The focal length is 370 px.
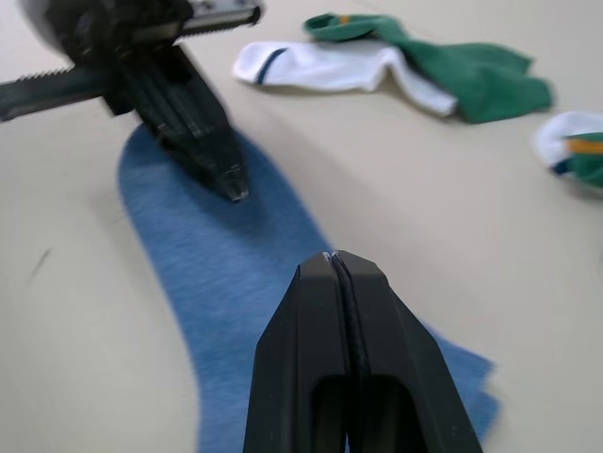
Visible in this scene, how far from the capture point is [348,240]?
0.183 metres

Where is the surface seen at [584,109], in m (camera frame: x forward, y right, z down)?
(0.258, 0.202, -0.081)

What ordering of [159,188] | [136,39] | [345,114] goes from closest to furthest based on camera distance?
1. [136,39]
2. [159,188]
3. [345,114]

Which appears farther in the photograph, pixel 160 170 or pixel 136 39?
pixel 160 170

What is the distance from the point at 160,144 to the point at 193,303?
2.73 inches

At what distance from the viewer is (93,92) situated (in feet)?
0.549

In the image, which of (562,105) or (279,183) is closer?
(279,183)

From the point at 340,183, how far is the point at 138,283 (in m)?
0.117

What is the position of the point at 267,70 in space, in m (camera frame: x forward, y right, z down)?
(0.278, -0.025, -0.116)

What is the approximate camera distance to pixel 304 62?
28.6cm

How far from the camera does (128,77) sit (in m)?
0.156

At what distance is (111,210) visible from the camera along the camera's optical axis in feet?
0.655

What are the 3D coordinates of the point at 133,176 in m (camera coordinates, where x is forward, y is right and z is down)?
(0.206, -0.094, -0.027)

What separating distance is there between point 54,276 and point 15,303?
0.060 ft

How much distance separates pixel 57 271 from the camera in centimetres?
17.7

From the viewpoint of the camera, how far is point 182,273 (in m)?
0.167

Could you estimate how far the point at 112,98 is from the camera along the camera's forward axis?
0.176 m

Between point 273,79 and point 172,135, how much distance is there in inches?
5.76

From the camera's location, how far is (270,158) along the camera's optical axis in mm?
224

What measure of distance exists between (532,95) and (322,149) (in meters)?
0.157

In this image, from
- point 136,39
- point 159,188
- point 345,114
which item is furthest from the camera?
point 345,114

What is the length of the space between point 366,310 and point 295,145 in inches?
7.01

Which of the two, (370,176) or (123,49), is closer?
(123,49)
